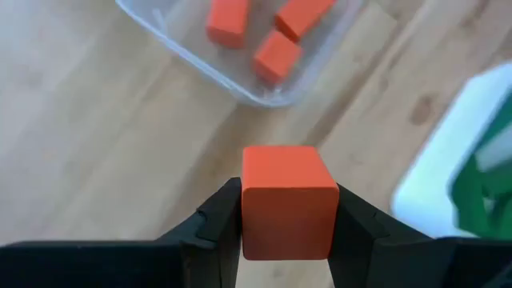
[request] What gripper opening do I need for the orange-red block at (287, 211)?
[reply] 0.030 m
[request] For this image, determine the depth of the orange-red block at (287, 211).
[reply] 0.081 m
